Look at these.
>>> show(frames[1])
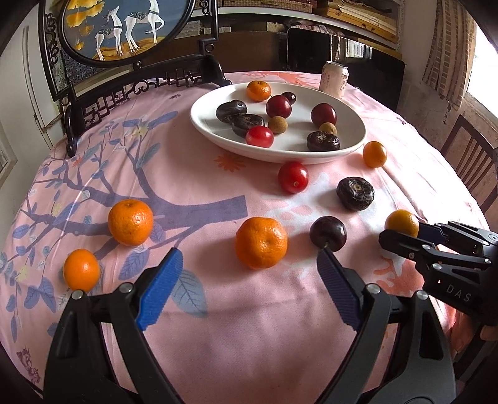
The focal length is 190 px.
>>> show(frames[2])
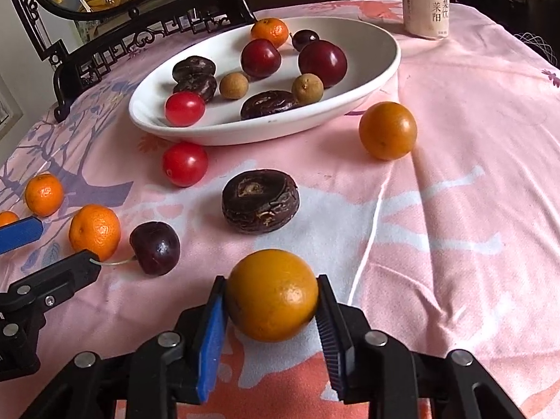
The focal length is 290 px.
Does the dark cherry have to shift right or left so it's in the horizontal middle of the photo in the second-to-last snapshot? Left
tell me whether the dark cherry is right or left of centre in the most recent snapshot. Left
